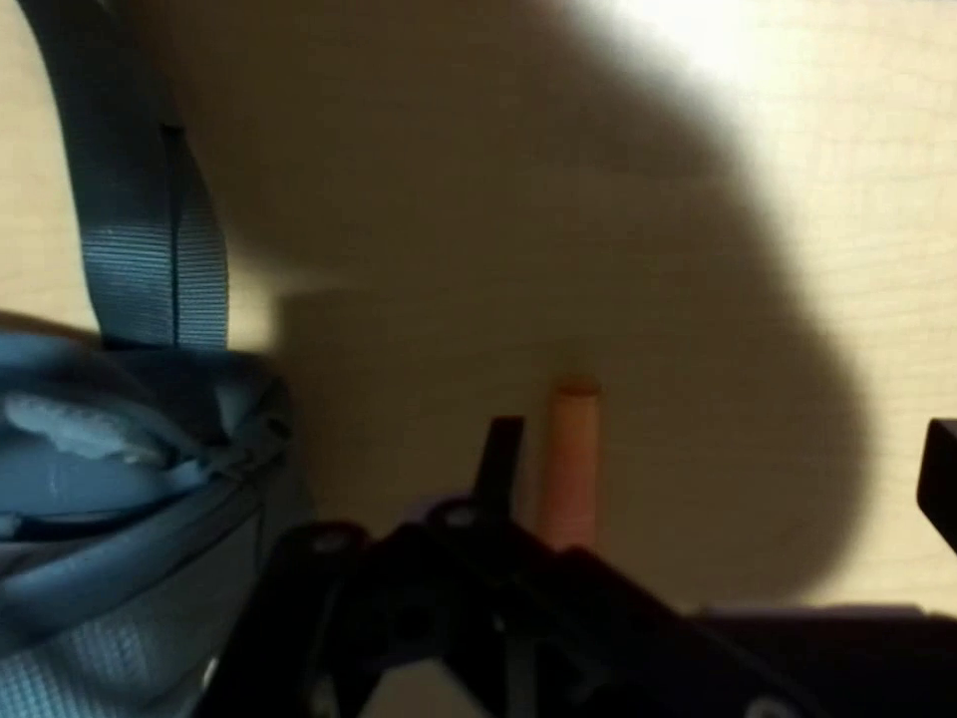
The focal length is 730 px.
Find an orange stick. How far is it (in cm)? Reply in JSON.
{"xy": [567, 502], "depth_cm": 28.7}
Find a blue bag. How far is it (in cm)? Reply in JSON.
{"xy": [125, 497], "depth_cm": 26.2}
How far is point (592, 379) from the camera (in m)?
0.286
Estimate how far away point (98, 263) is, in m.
0.235
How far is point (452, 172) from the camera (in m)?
0.266
